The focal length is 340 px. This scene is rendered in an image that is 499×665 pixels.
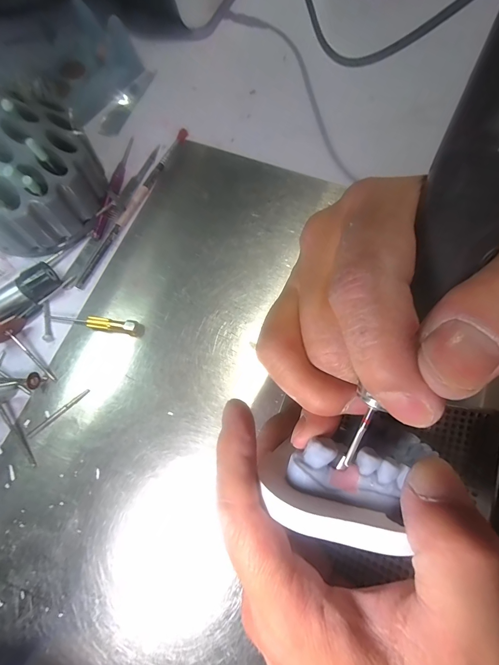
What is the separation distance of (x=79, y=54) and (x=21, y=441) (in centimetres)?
32.7

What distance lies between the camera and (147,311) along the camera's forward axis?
9.16 inches

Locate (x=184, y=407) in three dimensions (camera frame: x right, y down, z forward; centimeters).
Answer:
(-4.1, 4.7, 21.2)

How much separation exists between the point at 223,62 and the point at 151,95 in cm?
7.8

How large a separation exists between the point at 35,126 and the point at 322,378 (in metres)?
0.227

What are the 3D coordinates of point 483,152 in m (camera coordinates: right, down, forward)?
(0.059, -0.045, 0.085)

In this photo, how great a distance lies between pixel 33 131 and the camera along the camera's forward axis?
0.669ft

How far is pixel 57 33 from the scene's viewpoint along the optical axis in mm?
309

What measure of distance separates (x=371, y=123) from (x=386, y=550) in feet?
1.052

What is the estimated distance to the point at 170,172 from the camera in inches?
10.67

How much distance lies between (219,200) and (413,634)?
26.2cm

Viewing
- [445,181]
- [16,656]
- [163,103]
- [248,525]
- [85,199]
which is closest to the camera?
[445,181]

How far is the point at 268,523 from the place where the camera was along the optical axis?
4.51 inches

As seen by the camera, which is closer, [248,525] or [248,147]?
[248,525]

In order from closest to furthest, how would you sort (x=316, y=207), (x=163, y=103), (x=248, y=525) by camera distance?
(x=248, y=525) → (x=316, y=207) → (x=163, y=103)

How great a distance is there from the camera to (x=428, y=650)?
93mm

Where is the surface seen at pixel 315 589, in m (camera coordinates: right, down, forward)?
(0.021, 0.083, 0.109)

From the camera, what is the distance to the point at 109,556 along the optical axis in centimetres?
18.7

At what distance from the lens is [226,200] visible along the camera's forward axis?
0.264 meters

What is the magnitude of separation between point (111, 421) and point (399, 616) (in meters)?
0.172

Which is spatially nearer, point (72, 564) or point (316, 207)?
point (72, 564)

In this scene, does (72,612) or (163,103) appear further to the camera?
(163,103)

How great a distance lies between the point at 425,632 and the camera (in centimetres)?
9.5
